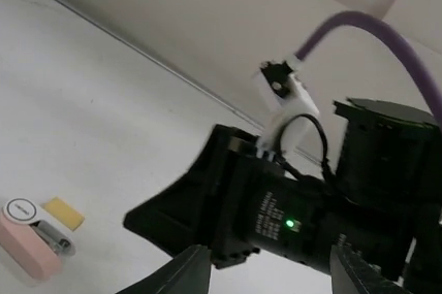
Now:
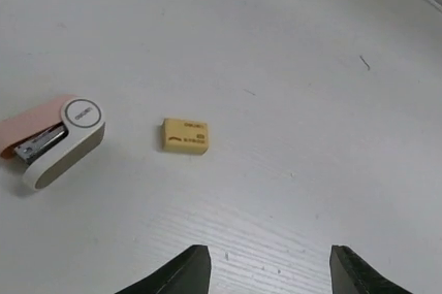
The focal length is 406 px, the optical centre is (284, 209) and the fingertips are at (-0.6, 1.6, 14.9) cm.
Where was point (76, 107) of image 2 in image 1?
[16, 205]
